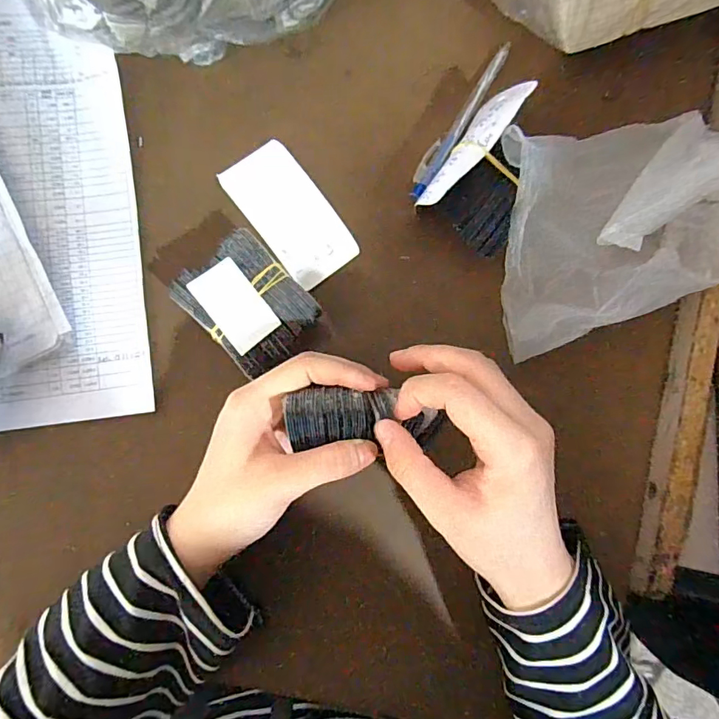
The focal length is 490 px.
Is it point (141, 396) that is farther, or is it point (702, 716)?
point (702, 716)

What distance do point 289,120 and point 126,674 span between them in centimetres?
35.8

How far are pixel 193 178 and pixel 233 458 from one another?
0.646 feet

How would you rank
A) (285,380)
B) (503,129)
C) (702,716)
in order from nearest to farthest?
(285,380)
(503,129)
(702,716)

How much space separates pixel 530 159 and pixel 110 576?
339 mm

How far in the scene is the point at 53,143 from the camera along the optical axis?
0.329 metres

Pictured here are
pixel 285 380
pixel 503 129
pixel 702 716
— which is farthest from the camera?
pixel 702 716

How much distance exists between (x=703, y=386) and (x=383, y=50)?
32.8 centimetres

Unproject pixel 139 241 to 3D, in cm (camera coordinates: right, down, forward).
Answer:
(-14.6, -7.8, 32.6)

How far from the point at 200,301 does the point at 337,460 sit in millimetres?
127

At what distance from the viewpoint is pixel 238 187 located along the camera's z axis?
1.107ft

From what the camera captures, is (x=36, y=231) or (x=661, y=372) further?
(x=661, y=372)

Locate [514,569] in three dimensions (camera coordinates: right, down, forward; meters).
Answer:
(0.078, 0.105, 0.245)

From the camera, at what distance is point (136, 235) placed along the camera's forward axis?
12.82 inches

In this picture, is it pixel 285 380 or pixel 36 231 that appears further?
pixel 36 231

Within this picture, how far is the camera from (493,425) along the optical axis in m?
0.230

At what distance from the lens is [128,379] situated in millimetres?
317

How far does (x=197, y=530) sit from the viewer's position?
25.7cm

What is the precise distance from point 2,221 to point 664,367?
45.9 centimetres

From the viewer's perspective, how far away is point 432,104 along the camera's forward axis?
35.9 centimetres

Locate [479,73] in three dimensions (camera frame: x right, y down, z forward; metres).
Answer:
(0.088, -0.211, 0.361)

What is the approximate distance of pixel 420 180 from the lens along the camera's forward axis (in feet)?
1.131

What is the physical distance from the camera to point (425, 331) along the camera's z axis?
1.136ft
